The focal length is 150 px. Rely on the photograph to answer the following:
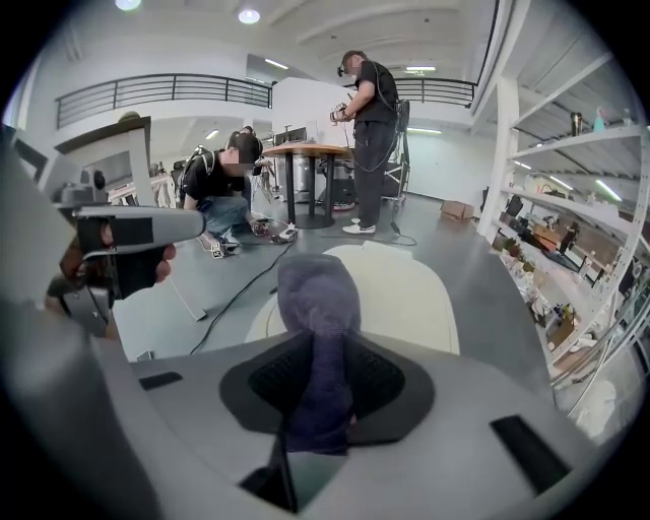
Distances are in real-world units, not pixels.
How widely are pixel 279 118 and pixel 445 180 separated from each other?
5.465 meters

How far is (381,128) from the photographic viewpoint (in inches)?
34.84

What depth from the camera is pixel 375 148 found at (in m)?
0.965

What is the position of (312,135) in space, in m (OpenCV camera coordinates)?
(-0.332, -2.946, 3.219)

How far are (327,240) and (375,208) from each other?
489 mm

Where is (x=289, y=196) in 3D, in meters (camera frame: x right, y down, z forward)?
(-0.366, -0.596, 1.491)

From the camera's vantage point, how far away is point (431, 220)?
1.995m

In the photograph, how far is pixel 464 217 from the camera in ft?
6.651

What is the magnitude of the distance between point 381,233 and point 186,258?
1.741 metres

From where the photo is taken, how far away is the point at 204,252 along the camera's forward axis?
1.045m

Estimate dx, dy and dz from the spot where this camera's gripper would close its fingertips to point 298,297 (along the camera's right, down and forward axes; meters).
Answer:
(-0.014, -0.021, 0.007)

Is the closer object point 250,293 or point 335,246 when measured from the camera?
point 250,293

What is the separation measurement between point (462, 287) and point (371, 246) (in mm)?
916

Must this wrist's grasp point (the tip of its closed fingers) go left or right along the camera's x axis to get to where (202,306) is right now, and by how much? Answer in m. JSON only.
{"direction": "left", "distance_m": 0.586}

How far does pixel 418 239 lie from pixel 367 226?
1.850ft

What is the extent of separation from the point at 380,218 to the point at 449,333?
6.411 ft

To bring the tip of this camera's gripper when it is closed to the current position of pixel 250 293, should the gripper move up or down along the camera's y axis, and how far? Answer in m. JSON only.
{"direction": "down", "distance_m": 0.140}

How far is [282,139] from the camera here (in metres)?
3.546

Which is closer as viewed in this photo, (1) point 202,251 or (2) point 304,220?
(1) point 202,251

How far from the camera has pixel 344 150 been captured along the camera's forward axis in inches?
43.04

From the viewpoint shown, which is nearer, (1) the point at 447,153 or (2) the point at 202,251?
(2) the point at 202,251

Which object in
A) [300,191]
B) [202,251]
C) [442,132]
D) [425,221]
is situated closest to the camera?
[202,251]

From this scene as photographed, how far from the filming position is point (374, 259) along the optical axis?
0.810 feet

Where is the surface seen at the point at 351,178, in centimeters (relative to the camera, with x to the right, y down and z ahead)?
(38.5, -112.8, 210.4)

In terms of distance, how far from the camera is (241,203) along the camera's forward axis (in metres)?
1.118

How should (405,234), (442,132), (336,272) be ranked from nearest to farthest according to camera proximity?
(336,272) < (405,234) < (442,132)

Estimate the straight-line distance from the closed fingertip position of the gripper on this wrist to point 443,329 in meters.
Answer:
0.142
